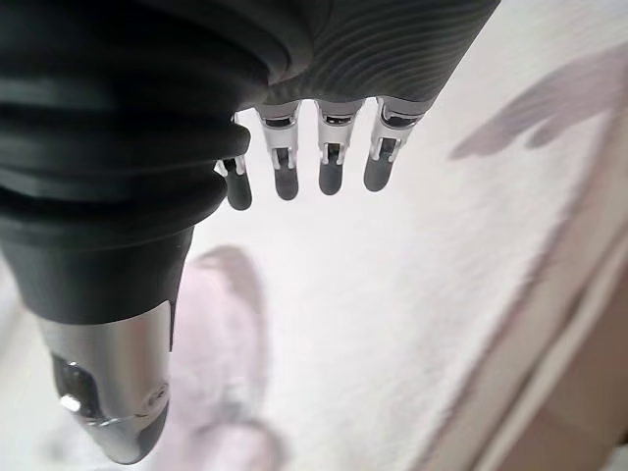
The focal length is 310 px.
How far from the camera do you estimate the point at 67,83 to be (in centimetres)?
4.3

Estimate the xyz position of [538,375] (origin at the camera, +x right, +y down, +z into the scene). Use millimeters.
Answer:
(260, 137, 342)

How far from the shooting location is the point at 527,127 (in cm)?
25.2

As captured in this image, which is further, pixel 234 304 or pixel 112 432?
pixel 234 304

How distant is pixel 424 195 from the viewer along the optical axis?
274mm

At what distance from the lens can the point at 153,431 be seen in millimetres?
83

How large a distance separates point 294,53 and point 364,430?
0.283m

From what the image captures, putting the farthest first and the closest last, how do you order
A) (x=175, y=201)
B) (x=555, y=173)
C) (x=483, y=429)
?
(x=483, y=429), (x=555, y=173), (x=175, y=201)

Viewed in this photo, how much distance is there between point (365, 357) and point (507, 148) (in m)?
0.210

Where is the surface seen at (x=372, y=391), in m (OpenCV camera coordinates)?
(0.061, 0.120, 0.266)

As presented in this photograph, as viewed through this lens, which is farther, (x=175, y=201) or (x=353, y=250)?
(x=353, y=250)

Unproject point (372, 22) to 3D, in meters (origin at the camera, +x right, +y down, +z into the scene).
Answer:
(0.016, -0.050, 0.068)

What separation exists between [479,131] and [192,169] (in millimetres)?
280

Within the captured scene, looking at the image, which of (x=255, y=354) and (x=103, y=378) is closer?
(x=103, y=378)

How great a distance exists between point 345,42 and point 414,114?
0.163 ft

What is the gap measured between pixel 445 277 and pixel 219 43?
253 mm

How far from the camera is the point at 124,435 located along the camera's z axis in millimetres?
75

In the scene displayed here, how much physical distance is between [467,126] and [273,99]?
0.232m

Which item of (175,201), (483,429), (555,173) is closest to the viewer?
(175,201)

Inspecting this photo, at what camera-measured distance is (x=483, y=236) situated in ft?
0.835

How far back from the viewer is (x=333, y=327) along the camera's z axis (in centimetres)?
28.4

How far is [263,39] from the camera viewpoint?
5.8 centimetres

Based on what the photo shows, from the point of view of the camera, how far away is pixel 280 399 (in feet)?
0.953
